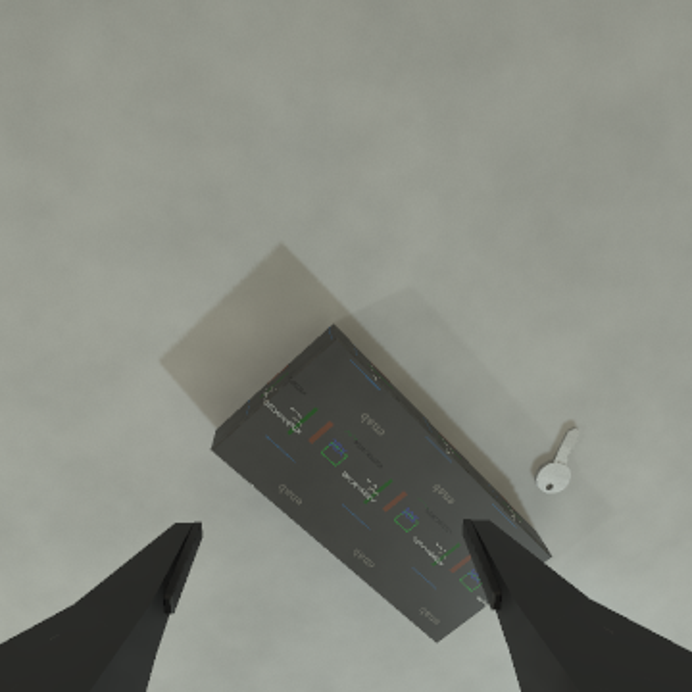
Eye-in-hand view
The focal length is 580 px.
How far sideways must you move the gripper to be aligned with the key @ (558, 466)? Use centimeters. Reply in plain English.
The arm's lateral step to align the jaws with the key @ (558, 466) is 11.9 centimeters to the right.

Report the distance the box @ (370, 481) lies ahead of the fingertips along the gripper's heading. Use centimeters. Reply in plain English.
The approach depth from the fingertips to the box @ (370, 481) is about 11.0 centimeters.

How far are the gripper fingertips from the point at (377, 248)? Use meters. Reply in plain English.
The separation between the fingertips and the point at (377, 248) measures 0.142 meters.

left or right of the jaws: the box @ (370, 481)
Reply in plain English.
To bring the tool in line with the box @ (370, 481), nudge it right.

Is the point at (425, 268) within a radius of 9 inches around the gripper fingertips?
yes

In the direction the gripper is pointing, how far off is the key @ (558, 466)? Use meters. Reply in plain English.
In the gripper's forward direction, the gap from the tips to the key @ (558, 466) measures 0.136 meters.

